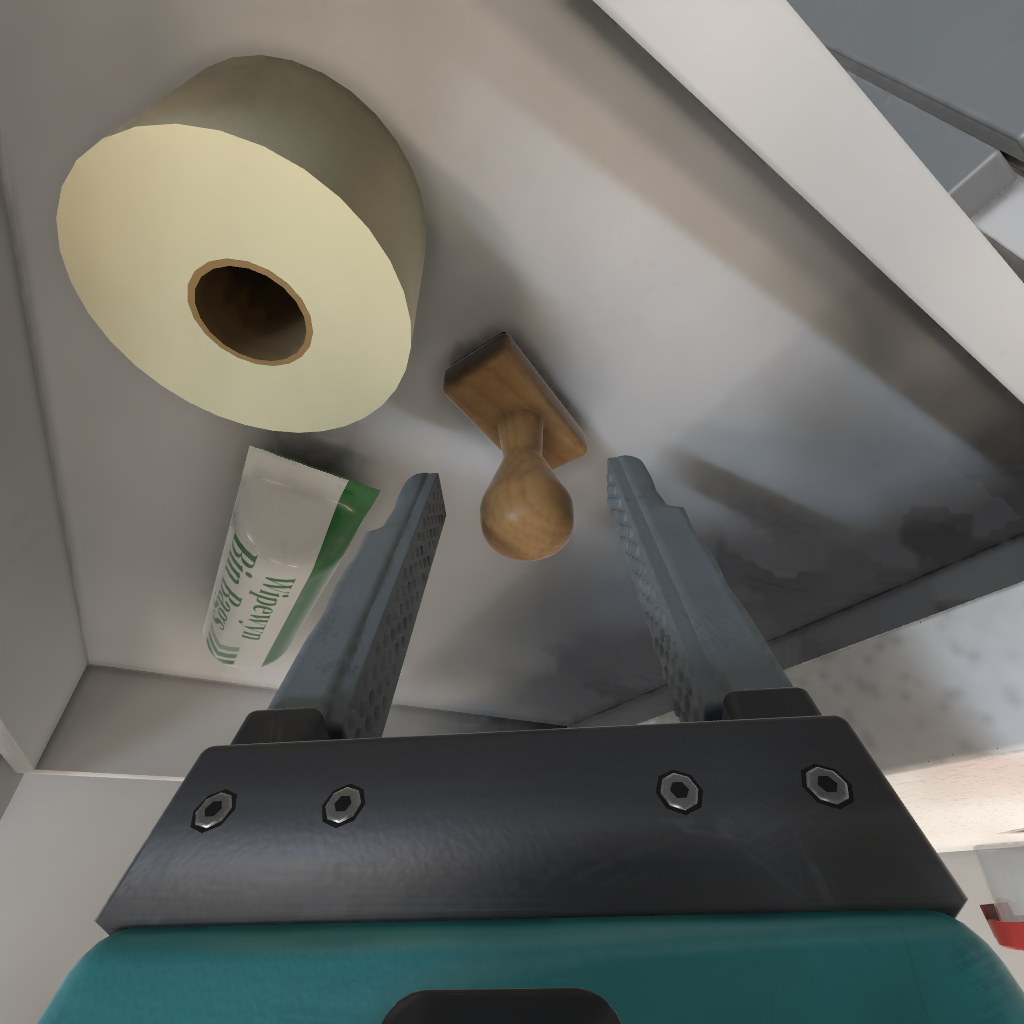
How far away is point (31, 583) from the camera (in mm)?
243

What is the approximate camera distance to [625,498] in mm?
135

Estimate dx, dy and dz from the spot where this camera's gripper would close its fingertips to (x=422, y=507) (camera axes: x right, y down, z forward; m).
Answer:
(-0.030, 0.007, -0.025)

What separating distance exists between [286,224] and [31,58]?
0.088 meters

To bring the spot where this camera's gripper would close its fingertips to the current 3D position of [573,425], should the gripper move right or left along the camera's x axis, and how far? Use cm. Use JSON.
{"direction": "right", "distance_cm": 2.1}

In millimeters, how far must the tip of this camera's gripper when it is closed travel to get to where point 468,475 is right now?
76

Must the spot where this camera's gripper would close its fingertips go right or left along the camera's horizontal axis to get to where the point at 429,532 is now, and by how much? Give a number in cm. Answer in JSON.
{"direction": "left", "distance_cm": 2.8}

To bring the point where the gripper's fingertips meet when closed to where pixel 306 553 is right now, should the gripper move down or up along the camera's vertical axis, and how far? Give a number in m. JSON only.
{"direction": "down", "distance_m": 0.026}

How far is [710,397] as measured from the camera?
0.206 meters

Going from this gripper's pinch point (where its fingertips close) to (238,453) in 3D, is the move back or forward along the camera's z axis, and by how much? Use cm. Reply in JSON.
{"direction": "forward", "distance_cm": 5.4}

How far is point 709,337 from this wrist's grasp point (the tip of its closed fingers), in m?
0.091

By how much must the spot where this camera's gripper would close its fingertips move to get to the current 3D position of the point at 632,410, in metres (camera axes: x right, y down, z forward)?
(0.047, -0.035, 0.042)

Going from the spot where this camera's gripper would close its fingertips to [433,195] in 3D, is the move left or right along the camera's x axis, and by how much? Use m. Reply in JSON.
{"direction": "left", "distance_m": 0.027}

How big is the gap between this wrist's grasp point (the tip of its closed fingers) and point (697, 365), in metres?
0.088

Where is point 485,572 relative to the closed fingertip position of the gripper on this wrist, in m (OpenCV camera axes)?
(-0.021, 0.047, 0.143)

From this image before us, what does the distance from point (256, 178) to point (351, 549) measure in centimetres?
21.6

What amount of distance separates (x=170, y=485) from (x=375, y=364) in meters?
0.173

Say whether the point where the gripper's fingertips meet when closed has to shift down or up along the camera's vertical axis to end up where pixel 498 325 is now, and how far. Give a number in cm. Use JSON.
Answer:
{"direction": "up", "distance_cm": 5.8}

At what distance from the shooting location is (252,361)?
122mm

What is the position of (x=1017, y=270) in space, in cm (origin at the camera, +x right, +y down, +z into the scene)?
(20.0, -9.5, 19.4)
